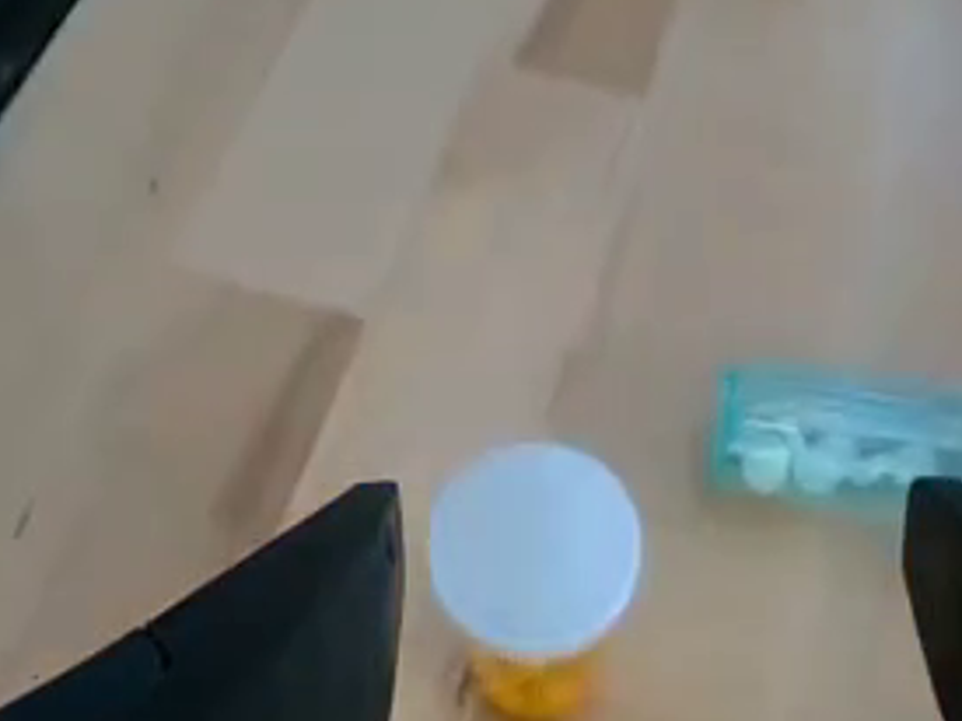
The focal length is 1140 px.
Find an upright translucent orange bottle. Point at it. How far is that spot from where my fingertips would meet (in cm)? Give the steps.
Where the fingertips would meet: at (676, 523), depth ≈ 10.9 cm
Upright translucent orange bottle: at (540, 568), depth ≈ 13.7 cm
Forward = object depth - fingertip depth = 13.7 - 10.9 = 2.8 cm
Right of the fingertips ≈ -1.4 cm
Down from the fingertips ≈ 1.0 cm
Total distance = √(forward² + right² + down²) = √(2.8² + (-1.4)² + 1.0²) = 3.3 cm
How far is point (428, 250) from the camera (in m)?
0.228
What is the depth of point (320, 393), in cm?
21.3
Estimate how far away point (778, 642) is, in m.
0.192
